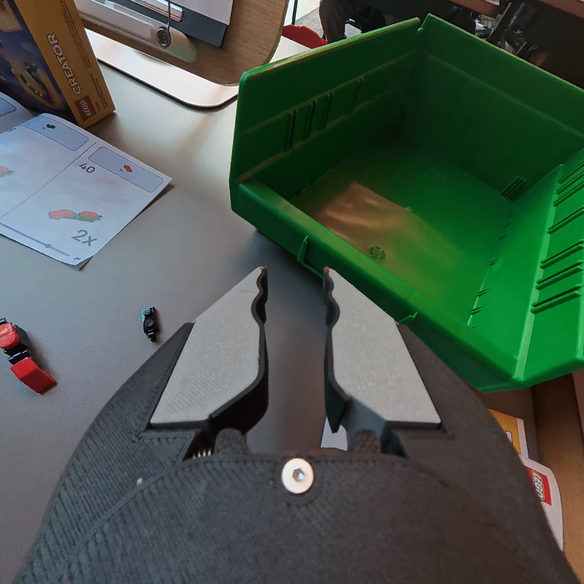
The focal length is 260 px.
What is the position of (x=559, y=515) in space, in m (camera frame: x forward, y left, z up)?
(0.141, -0.149, -0.125)

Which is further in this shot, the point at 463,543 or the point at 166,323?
the point at 166,323

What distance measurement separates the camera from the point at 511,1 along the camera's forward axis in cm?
107.0

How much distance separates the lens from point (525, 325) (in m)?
0.153

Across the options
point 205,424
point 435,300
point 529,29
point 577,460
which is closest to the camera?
point 205,424

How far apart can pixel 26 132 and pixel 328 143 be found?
9.38 inches

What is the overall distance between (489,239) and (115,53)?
457 millimetres

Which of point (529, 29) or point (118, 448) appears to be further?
point (529, 29)

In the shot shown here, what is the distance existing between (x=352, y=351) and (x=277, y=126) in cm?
15.7

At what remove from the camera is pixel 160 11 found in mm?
205

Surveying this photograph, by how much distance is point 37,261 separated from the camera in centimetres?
17.1

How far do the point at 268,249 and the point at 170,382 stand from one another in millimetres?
151

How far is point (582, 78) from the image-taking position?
1240 millimetres

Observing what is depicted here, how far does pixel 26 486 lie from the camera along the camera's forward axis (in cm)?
11.8

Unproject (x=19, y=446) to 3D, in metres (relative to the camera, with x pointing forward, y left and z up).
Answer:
(0.125, 0.128, -0.072)

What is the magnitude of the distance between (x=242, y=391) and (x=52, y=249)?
0.615 feet

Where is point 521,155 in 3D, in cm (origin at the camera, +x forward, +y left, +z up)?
(28.6, -25.4, 15.0)

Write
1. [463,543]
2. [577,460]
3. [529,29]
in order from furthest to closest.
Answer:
[529,29], [577,460], [463,543]

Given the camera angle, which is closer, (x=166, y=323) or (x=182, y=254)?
(x=166, y=323)

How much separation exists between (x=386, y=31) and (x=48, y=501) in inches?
14.52

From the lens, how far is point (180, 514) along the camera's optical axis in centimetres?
4.5

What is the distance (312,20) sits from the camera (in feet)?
8.459

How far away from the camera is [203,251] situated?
0.199 m
